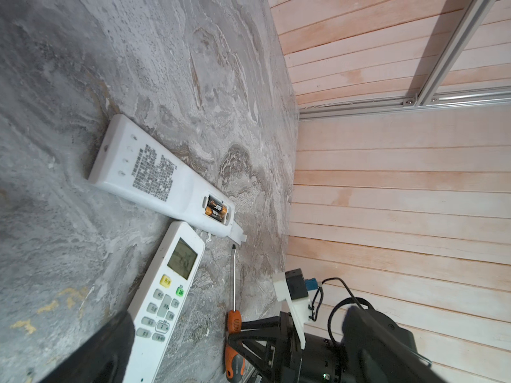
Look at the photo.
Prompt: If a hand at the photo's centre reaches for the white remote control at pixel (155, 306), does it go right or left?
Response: Left

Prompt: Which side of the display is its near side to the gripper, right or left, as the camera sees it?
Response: Right

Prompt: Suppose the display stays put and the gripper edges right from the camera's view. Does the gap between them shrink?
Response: No

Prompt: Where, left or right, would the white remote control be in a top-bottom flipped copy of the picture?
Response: Left

